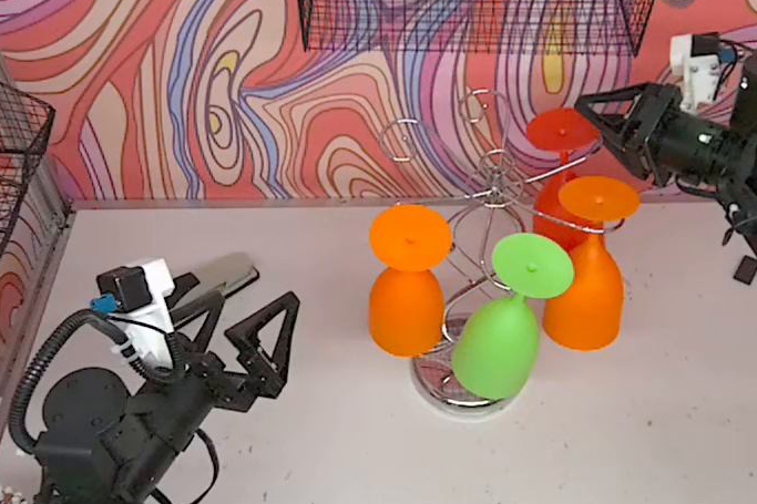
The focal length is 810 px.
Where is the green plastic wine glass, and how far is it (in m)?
(493, 357), 0.794 m
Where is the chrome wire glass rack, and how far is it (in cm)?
(472, 131), 119.9 cm
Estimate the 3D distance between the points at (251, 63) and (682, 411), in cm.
72.5
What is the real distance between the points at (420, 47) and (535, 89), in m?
0.176
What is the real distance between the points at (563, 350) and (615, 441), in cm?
20.1
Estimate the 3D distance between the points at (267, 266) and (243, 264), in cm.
3.8
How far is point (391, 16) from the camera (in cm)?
104.7
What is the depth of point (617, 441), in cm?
98.3
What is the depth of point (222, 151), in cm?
120.9
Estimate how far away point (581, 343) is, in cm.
85.6
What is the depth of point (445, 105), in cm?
116.5
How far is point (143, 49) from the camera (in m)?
1.083
